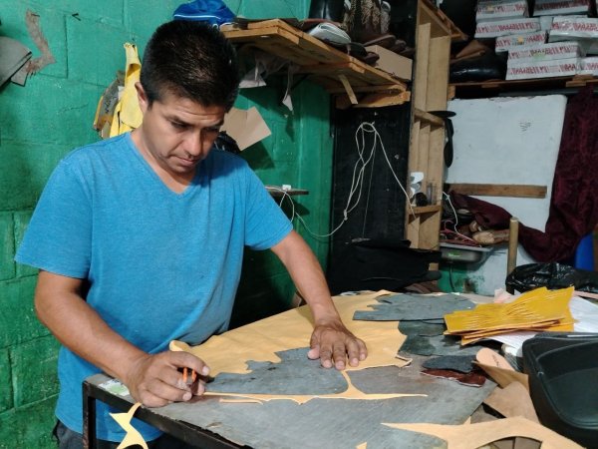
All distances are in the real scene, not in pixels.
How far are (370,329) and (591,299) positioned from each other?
819 mm

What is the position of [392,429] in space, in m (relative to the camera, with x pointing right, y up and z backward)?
(0.15, -0.33, -0.75)

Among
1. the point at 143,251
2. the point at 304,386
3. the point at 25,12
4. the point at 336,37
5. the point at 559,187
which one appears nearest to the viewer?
the point at 304,386

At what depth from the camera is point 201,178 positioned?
49.1 inches

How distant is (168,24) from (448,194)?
377cm

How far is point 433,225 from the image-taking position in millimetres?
3814

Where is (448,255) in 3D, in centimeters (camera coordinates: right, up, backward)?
(131, -28, -408)

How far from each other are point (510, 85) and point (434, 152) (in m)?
0.95

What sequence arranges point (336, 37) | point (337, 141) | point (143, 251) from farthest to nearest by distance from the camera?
point (337, 141), point (336, 37), point (143, 251)

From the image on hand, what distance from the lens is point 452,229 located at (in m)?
4.16

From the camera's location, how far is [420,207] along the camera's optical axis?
336cm

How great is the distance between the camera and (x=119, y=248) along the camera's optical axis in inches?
41.8

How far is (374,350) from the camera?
43.8 inches

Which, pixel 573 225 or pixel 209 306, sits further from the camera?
pixel 573 225

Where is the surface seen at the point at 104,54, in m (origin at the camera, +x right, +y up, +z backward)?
(-0.70, 0.61, -1.67)

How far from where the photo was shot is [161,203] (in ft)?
3.69

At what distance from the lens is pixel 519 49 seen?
3.87 meters

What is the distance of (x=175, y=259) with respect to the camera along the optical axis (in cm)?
113

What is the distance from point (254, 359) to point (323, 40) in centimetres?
162

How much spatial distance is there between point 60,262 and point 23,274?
70cm

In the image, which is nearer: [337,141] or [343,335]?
[343,335]

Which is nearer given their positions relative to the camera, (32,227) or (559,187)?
(32,227)

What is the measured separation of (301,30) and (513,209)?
3.02m
